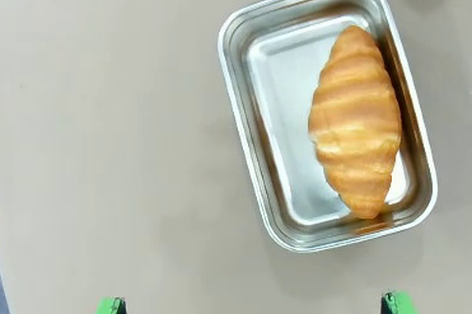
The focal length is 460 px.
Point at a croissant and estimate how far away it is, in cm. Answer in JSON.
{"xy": [354, 123], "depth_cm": 32.2}
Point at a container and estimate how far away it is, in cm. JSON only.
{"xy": [277, 41], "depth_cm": 37.0}
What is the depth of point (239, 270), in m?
0.399
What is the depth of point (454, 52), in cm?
34.2
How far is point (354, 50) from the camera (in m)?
0.330
